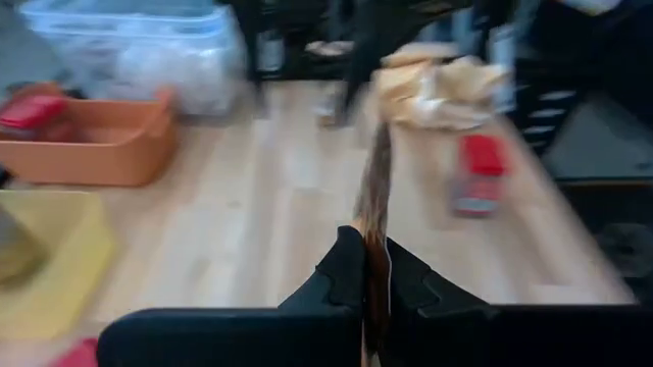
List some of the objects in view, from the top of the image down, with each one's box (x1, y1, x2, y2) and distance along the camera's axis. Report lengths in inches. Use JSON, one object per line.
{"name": "clear plastic storage box", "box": [20, 0, 244, 114], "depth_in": 18.3}
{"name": "clear plastic bag", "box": [106, 12, 245, 115], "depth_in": 19.3}
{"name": "orange plastic bin", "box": [0, 84, 177, 187], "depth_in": 15.1}
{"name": "red-lidded spice jar", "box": [0, 96, 78, 142], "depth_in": 16.2}
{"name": "red object", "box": [0, 96, 65, 128], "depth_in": 16.1}
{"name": "red-lidded spice jar", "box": [453, 135, 506, 216], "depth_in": 14.1}
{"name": "yellow tray", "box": [0, 191, 115, 339], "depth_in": 12.0}

